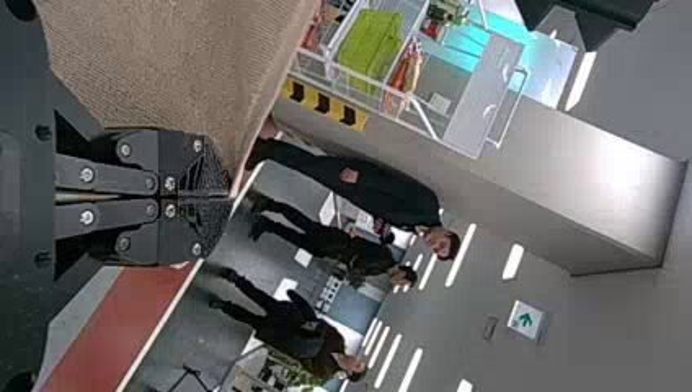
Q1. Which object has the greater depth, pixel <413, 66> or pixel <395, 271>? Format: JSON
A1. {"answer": "pixel <395, 271>"}

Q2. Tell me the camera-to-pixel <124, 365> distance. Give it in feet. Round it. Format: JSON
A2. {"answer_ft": 8}

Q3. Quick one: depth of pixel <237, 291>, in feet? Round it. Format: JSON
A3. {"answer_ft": 14}

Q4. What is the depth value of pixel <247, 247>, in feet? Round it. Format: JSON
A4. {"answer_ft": 12}

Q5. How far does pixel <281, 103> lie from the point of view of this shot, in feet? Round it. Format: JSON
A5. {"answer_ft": 9}

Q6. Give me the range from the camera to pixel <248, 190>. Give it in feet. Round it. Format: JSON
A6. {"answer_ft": 10}

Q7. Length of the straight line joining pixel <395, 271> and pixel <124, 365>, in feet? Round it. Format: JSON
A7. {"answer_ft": 7}

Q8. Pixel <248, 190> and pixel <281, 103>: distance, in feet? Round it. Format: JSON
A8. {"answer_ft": 3}

